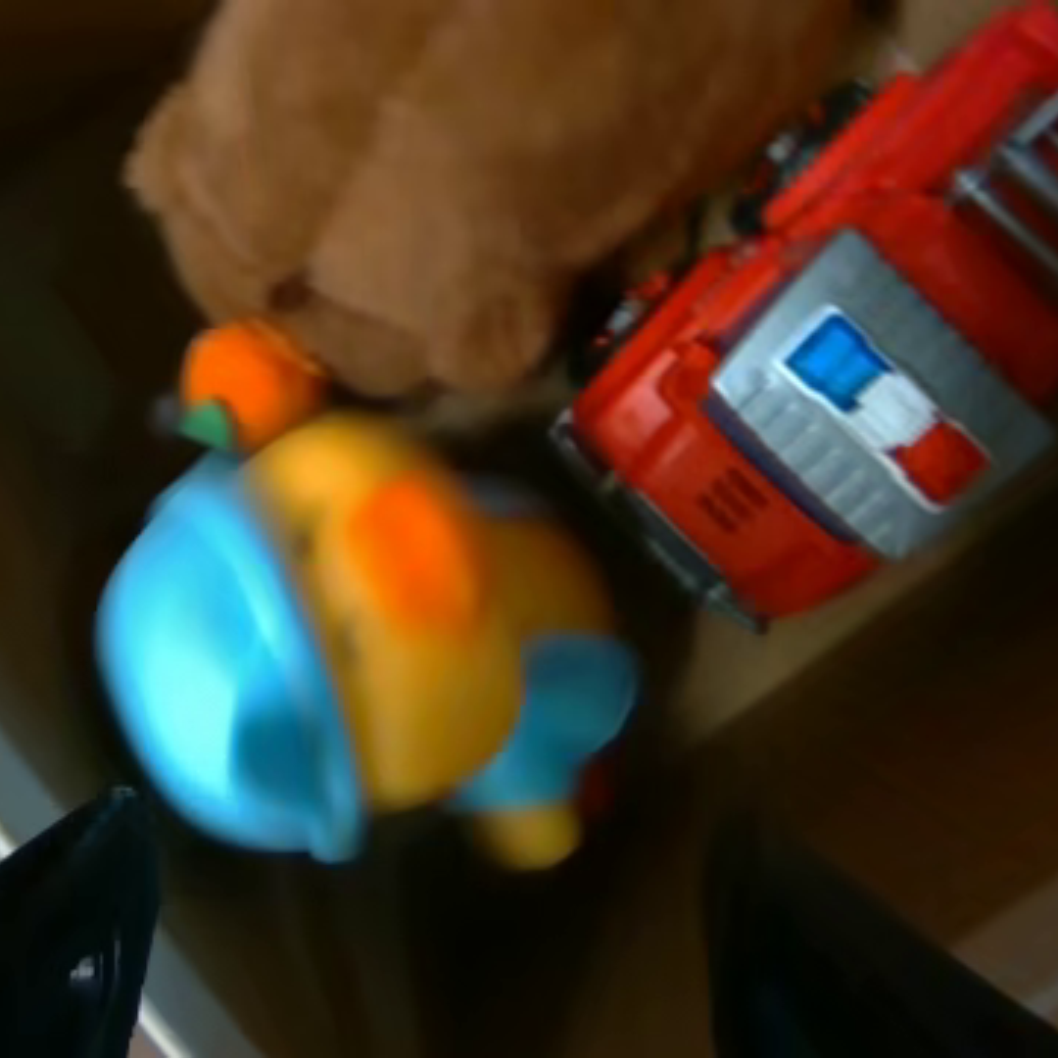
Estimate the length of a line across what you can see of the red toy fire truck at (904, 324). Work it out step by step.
True size ≈ 5.1 cm
Opposite edges: (785, 187), (1024, 462)
Apparent size = √((1024 - 785)² + (462 - 187)²) = 364 px
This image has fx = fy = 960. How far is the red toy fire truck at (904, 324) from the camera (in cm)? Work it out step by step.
Depth = focal length · true size / apparent size = 960 · 5.1 / 364 = 13.5 cm
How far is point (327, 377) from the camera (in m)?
0.15
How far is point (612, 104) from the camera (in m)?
0.12
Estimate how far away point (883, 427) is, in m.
0.12
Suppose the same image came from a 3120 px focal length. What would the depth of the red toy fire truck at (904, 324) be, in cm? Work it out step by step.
Depth = focal length · true size / apparent size = 3120 · 5.1 / 364 = 43.7 cm
